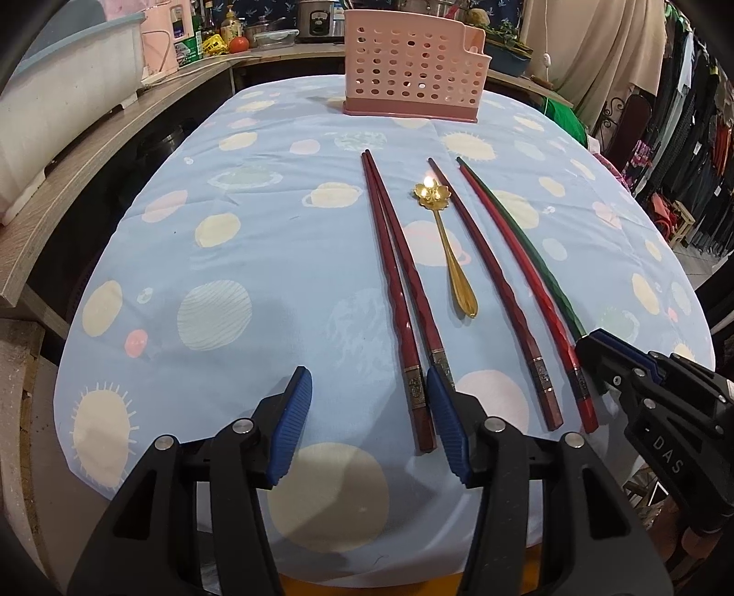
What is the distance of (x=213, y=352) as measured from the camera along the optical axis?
5.07 inches

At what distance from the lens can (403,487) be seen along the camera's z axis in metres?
0.100

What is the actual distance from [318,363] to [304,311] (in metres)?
0.030

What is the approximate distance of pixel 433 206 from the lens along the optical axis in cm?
19.7

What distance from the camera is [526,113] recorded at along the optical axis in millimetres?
413

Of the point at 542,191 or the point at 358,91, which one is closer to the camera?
the point at 542,191

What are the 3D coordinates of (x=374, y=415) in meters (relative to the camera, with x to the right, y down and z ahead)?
(0.003, 0.053, 0.118)

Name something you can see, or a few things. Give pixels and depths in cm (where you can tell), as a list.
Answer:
- wooden counter (92,138)
- gold flower spoon (462,289): 15.4 cm
- pink perforated holder (413,64): 24.5 cm

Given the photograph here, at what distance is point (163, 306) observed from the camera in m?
0.141

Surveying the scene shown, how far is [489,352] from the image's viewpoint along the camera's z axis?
13.6 centimetres

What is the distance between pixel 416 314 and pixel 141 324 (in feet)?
0.548

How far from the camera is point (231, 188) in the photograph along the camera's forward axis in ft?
0.670

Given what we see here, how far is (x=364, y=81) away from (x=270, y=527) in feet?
1.328

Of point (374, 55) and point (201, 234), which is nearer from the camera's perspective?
point (201, 234)

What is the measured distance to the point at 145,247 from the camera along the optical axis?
6.56 inches

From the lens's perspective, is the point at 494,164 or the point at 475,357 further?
the point at 494,164

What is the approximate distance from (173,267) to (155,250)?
0.032 metres

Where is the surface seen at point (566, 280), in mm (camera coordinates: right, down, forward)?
(144, -12, 168)
